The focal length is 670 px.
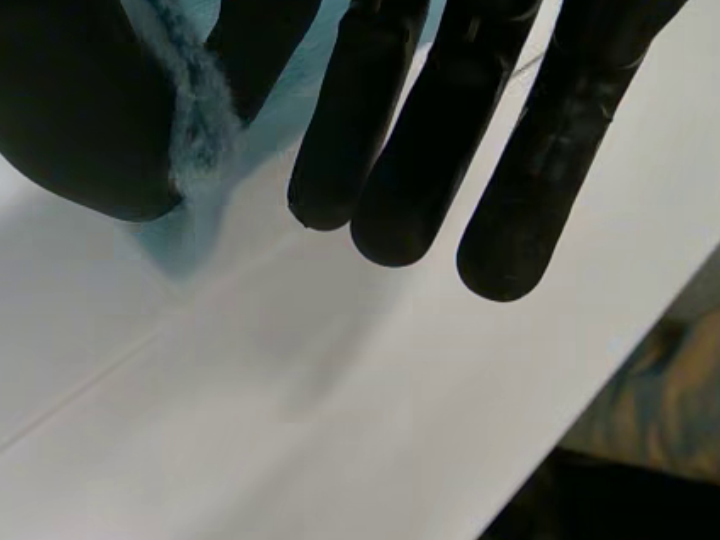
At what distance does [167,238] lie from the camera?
0.678ft

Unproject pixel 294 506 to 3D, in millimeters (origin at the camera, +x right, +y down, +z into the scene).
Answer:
(-22, 79, 220)

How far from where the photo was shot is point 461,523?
0.25 m

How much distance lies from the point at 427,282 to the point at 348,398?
2.13 inches

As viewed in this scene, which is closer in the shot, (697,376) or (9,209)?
(9,209)

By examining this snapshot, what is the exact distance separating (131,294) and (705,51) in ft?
1.05

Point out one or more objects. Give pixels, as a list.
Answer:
- towel [194,116]

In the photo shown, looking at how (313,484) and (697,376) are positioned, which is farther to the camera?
(697,376)

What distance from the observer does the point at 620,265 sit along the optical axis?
0.31 metres

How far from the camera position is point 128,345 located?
0.653 feet

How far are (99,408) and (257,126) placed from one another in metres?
0.10

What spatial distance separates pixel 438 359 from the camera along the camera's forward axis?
0.837 ft

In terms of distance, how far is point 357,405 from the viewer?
0.24 m

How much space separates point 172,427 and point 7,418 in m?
0.05

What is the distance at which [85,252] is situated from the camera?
19.6cm

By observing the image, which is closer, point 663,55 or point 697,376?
point 663,55

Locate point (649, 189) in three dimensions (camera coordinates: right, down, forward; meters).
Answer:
(0.136, -0.038, 0.329)

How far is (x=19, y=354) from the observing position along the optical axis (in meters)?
0.18
